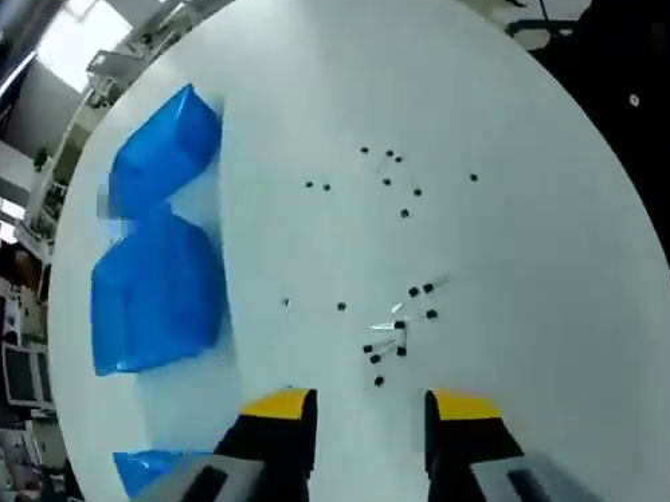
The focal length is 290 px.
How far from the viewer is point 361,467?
14.1 centimetres

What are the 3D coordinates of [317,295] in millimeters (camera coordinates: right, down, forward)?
(-12, 29, 184)

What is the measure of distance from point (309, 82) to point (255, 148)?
0.09 m

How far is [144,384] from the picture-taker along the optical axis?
9.14 inches

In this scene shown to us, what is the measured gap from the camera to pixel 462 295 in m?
0.15

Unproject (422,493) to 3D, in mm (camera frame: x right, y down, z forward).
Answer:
(50, 151, 122)

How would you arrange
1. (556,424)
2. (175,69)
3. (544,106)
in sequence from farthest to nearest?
(175,69) → (544,106) → (556,424)

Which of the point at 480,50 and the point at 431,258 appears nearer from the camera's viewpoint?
the point at 431,258

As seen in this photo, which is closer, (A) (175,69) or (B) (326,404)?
(B) (326,404)

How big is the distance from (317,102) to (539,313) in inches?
9.72

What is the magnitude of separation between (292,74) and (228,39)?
0.934 ft

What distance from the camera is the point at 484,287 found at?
0.15 m

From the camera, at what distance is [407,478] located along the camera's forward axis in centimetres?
12.9

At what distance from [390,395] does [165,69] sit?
79.3cm

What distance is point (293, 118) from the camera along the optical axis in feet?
0.80

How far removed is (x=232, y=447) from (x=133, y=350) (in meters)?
0.19

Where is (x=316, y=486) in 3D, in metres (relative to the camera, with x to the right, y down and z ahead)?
(-0.018, 0.162, 0.146)

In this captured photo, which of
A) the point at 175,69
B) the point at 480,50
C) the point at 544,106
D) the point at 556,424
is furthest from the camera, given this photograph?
the point at 175,69

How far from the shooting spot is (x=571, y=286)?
0.13 m

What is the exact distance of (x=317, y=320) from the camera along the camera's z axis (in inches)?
7.08

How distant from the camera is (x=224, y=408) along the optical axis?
18.8 centimetres

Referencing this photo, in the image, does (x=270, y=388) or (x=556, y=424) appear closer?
(x=556, y=424)

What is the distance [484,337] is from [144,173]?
1.080 feet
